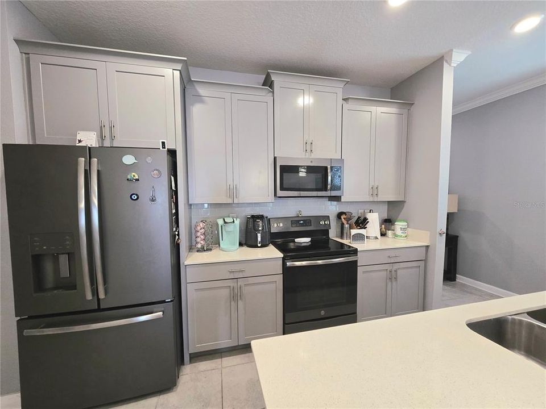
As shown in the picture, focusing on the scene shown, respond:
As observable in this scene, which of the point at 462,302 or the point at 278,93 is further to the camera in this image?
the point at 462,302

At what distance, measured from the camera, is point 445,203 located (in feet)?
7.41

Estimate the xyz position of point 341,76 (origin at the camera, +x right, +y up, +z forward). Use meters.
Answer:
(0.80, 1.49, 2.56)

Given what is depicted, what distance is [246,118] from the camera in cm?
217

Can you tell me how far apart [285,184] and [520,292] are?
339cm

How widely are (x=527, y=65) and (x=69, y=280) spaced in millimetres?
4591

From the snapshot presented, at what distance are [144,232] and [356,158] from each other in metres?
2.24

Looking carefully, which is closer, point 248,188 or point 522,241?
point 248,188

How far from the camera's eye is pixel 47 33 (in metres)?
1.74

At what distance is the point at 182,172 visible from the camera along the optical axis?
186 cm

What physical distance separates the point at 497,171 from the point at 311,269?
3.12 metres

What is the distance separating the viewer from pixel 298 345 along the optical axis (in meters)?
0.84

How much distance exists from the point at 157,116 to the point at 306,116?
1.41m

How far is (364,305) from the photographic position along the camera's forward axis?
2227mm

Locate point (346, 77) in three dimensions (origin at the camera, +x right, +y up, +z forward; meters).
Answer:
(0.86, 1.49, 2.57)

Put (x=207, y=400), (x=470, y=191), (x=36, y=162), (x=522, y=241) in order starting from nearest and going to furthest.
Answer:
(x=36, y=162)
(x=207, y=400)
(x=522, y=241)
(x=470, y=191)

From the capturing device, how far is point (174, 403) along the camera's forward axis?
1546mm

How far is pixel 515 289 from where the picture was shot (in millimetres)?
2887

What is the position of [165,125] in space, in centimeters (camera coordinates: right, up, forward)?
(-86, 64, 176)

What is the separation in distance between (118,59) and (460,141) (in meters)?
4.57

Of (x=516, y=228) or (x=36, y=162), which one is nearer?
(x=36, y=162)

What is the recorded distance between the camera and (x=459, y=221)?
356cm

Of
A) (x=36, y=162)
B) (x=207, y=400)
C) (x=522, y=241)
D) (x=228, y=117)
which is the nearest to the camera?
(x=36, y=162)
